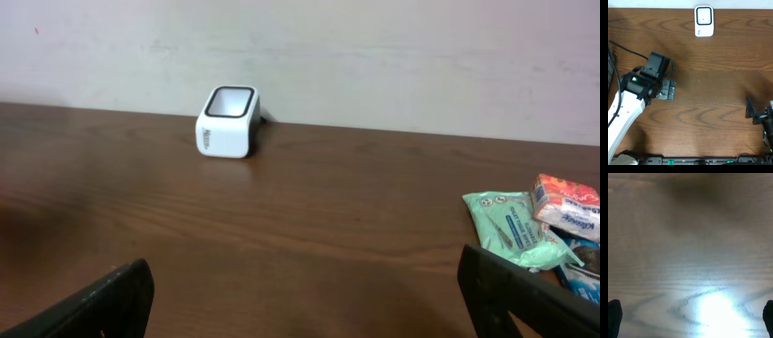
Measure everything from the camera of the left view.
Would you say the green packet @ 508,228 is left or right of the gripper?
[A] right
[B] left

A

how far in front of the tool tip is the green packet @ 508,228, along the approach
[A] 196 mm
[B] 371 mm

A

